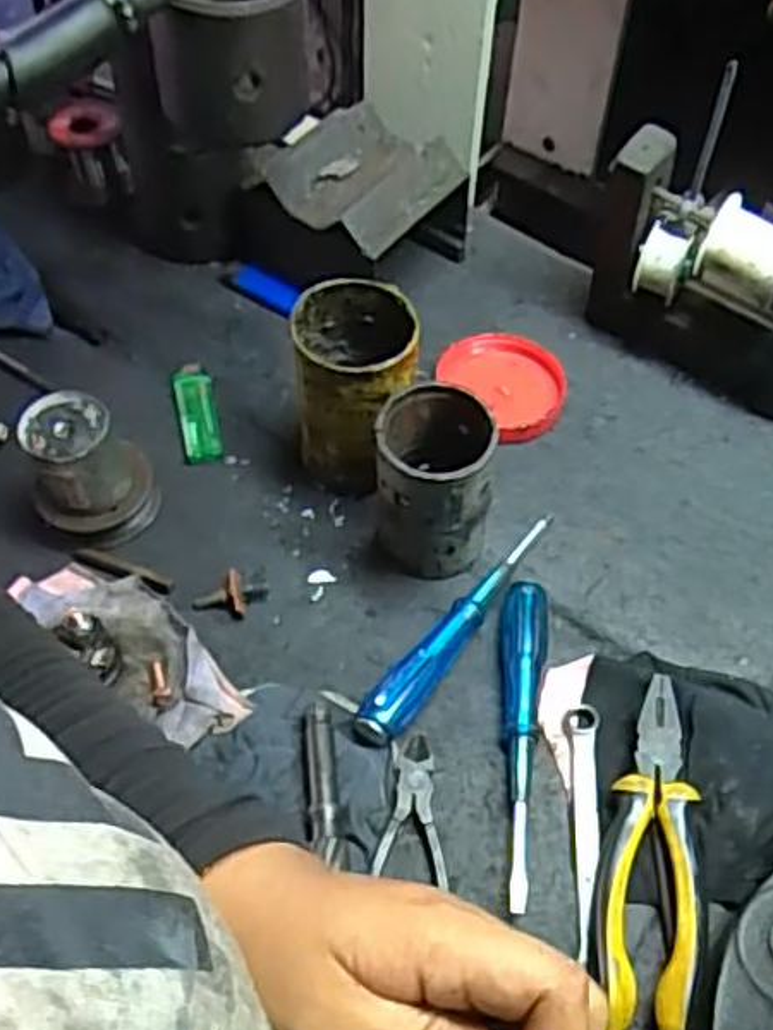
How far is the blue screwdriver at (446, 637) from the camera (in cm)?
60.0
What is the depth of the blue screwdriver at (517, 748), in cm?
56.2
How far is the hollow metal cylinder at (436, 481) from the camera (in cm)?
59.6
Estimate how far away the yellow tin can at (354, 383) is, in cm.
62.8
